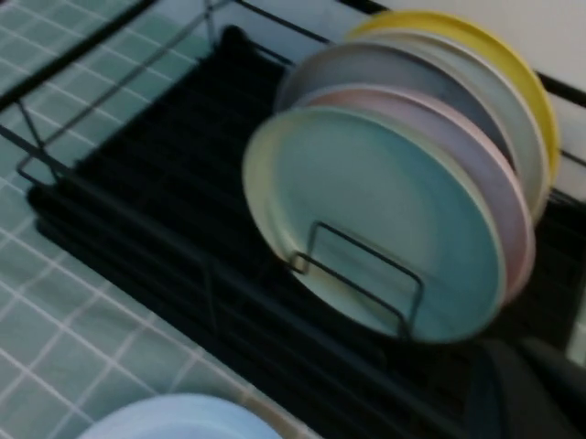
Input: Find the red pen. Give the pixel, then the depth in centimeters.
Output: I don't see any red pen in this image.
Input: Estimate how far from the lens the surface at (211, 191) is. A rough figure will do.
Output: It's 53cm away.
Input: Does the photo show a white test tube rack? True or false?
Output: False
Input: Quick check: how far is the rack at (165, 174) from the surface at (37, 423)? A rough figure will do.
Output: My estimate is 24cm.
